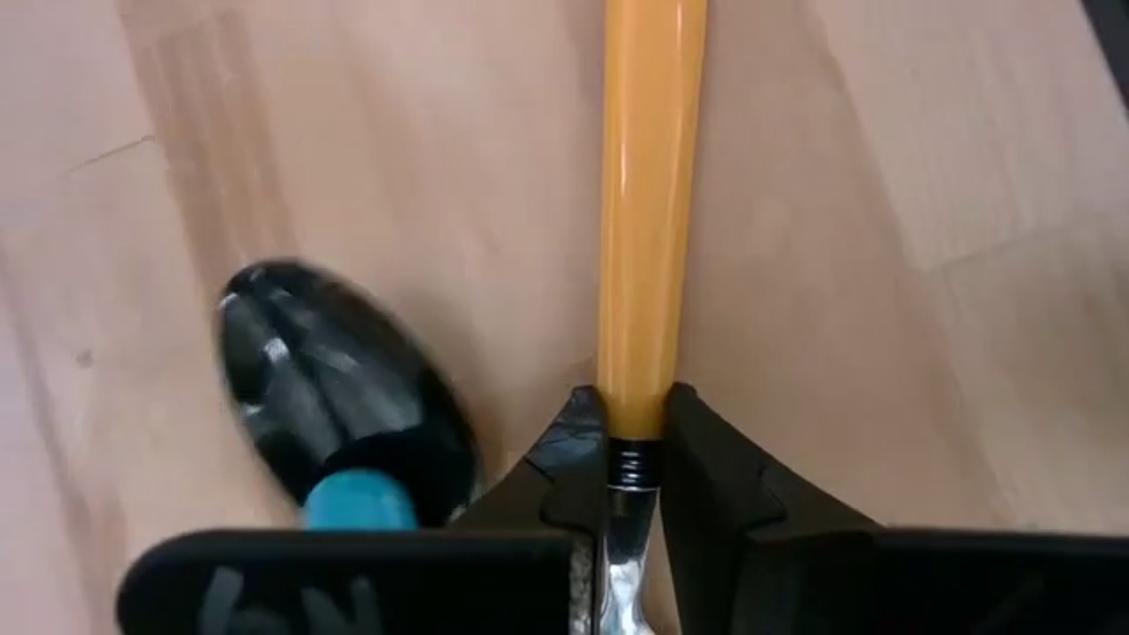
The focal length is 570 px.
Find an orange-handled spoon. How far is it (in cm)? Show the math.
Location: (651, 212)
Edge pixels: (600, 315), (678, 318)
Size in pixels = sqrt((678 - 600)^2 + (318 - 315)^2) = 78 px
True size ≈ 1.4 cm
Distance = focal length * true size / size in pixels = 570 * 1.4 / 78 = 10.2 cm
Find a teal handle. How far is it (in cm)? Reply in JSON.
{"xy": [360, 501], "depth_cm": 9.9}
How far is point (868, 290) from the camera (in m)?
0.10
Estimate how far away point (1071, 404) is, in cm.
10.0
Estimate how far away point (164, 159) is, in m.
0.12
